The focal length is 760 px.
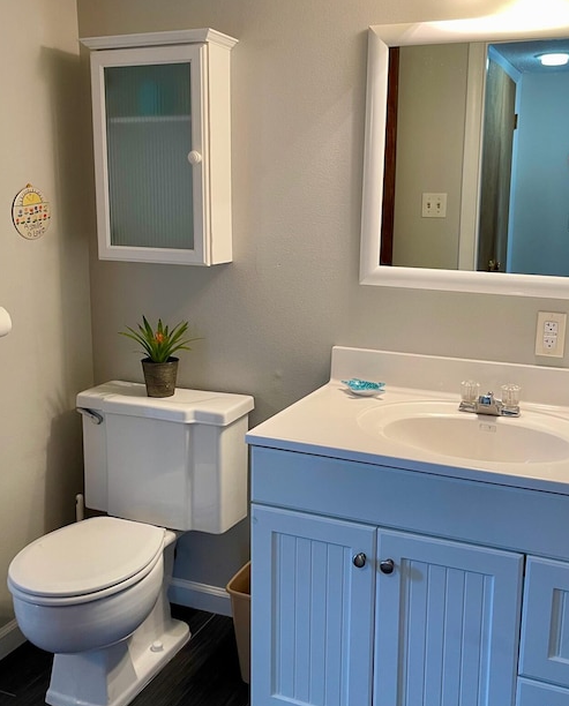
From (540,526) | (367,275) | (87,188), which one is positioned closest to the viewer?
(540,526)

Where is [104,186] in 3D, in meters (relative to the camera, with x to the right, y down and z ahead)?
(-0.54, -0.50, 2.30)

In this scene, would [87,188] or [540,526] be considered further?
[87,188]

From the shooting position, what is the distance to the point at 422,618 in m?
1.65

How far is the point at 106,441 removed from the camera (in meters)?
2.34

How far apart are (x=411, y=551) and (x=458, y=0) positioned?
4.50ft

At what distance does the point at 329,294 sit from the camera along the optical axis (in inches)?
86.8

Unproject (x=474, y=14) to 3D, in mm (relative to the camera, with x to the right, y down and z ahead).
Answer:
(483, -858, 1920)

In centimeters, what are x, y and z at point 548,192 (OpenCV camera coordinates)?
(67, -41, 190)

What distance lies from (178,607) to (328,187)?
1.48 metres

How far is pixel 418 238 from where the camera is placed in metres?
2.07

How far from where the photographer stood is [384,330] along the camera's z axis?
2155 millimetres

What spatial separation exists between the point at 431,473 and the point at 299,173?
102cm

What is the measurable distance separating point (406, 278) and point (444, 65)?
562 millimetres

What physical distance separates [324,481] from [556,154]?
100 cm

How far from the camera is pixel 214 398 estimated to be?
90.6 inches

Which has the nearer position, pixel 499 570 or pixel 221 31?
pixel 499 570

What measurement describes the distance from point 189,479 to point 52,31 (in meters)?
1.41

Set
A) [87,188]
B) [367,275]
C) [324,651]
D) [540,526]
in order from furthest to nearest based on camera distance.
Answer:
[87,188]
[367,275]
[324,651]
[540,526]

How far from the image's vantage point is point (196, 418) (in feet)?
7.19

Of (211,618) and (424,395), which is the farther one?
(211,618)

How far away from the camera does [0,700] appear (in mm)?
2104

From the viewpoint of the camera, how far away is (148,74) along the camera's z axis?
2.20 m
